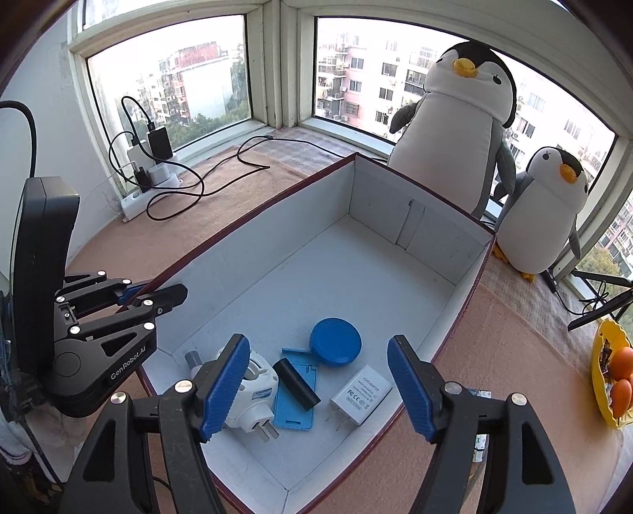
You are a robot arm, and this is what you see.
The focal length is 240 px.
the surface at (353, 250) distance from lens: 31.0 centimeters
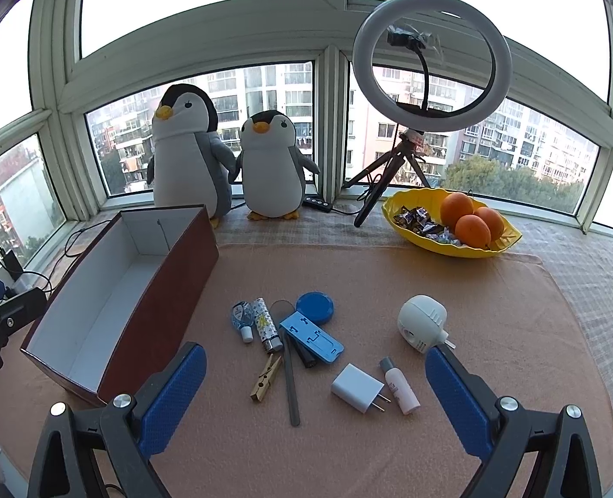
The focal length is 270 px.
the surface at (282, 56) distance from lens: 41.7 centimeters
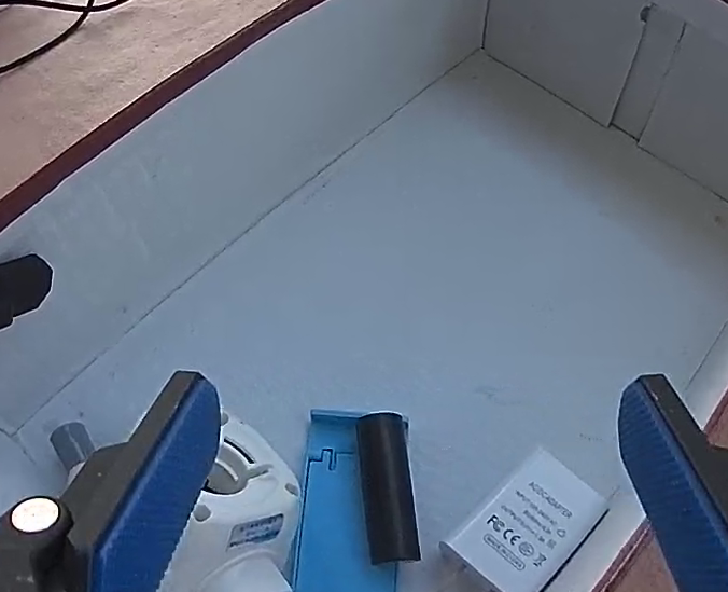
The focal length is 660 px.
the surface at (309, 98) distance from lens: 25.7 centimeters
